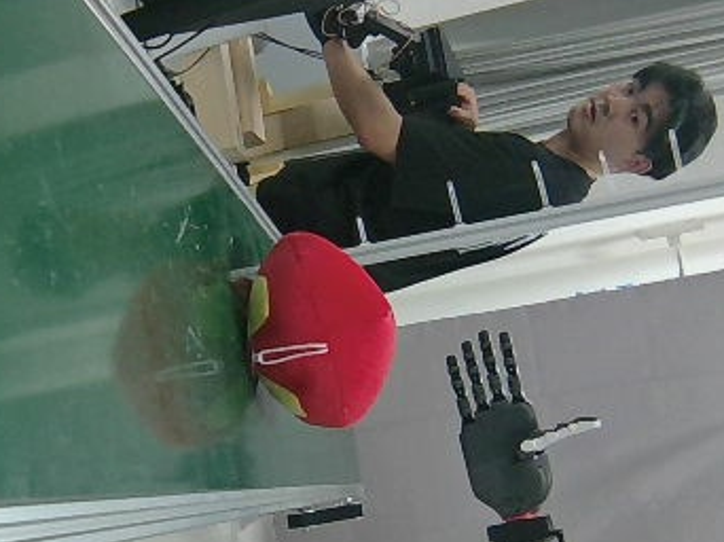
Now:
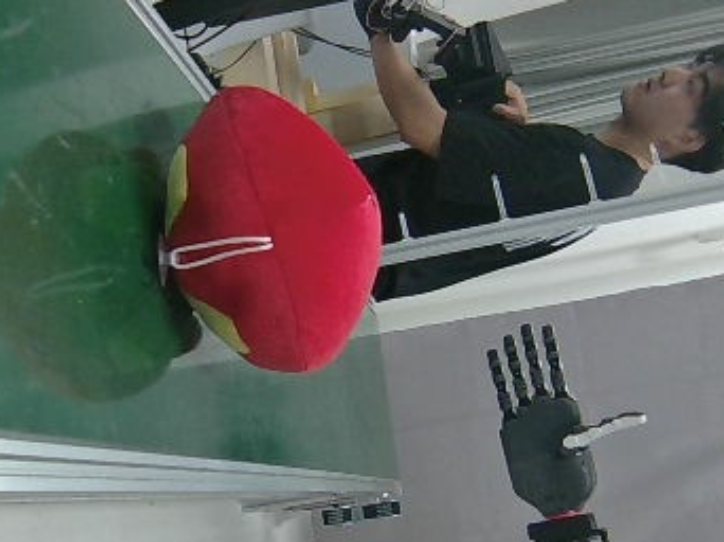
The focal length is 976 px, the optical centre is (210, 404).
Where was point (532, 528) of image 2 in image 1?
[491, 530]
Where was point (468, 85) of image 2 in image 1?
[422, 89]
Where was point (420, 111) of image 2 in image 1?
[375, 115]
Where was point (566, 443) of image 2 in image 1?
[523, 447]
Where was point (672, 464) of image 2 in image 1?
[621, 463]
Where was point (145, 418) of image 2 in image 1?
[151, 463]
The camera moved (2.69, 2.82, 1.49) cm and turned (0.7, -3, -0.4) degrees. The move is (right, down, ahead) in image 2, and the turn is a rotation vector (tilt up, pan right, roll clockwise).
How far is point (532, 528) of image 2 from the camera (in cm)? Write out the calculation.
Same point in image 1: (491, 530)
Lens distortion: small
With the camera's turn undone = (491, 530) rotated by (-0.7, 3, 0.4) degrees = (547, 547)
Shift in y = 547 − 528 = 19 px
Pixels from centre = 547 − 404 = 143 px
Depth = (focal length × move down − pixels from centre × move ahead) / shift = (976 × 2.82 − 143 × 1.49) / 19 = (2752.32 − 213.07) / 19 = 2539.25 / 19 = 133.6 cm
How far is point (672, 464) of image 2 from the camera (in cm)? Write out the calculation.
Same point in image 1: (621, 463)
Lens distortion: small
With the camera's turn undone = (621, 463) rotated by (-0.7, 3, 0.4) degrees = (682, 480)
Shift in y = 480 − 464 = 16 px
Pixels from centre = 480 − 404 = 76 px
Depth = (focal length × move down − pixels from centre × move ahead) / shift = (976 × 2.82 − 76 × 1.49) / 16 = (2752.32 − 113.24) / 16 = 2639.08 / 16 = 164.9 cm
